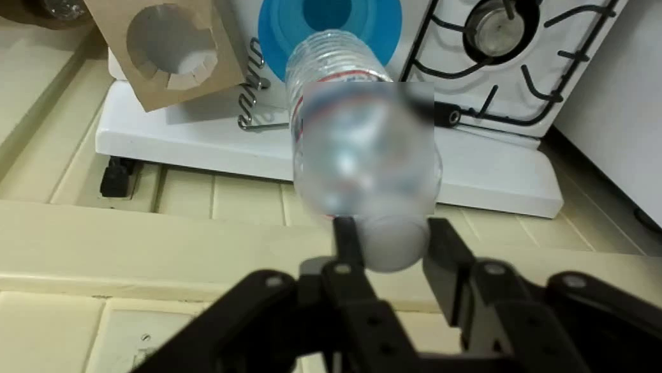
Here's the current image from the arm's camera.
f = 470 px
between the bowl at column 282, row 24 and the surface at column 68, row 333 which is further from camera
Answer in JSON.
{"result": "bowl at column 282, row 24"}
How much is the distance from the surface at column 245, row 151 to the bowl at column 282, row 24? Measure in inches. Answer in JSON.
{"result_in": 6.5}
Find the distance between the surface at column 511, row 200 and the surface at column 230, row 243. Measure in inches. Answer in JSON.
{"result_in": 15.4}
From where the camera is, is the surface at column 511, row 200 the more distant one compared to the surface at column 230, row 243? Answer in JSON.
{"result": true}
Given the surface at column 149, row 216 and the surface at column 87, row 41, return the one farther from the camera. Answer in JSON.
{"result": "surface at column 87, row 41"}
